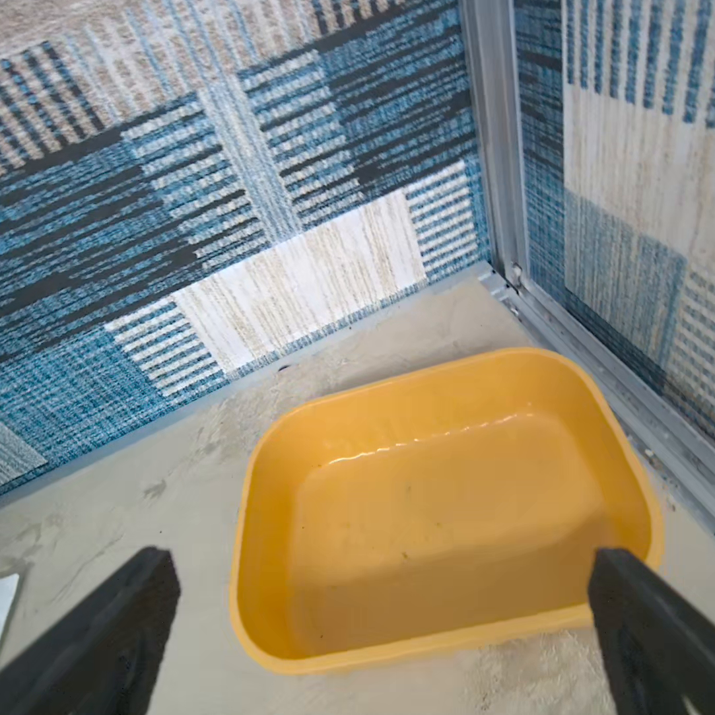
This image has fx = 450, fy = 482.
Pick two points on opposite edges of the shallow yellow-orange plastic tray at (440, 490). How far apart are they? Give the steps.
Real size ≈ 26.2 cm
Opposite edges: (235, 546), (643, 469)
Apparent size = √((643 - 235)² + (546 - 469)²) = 415 px
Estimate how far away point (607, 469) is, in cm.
30.0
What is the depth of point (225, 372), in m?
0.517
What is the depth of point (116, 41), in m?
0.330
